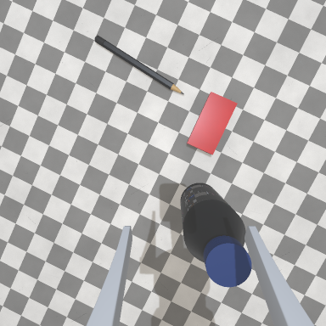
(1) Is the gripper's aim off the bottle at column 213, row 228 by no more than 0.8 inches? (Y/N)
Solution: N
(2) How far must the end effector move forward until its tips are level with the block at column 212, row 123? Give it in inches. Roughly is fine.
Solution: 8
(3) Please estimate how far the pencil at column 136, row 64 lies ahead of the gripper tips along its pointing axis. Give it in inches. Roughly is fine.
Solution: 10
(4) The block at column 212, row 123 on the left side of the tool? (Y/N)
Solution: N
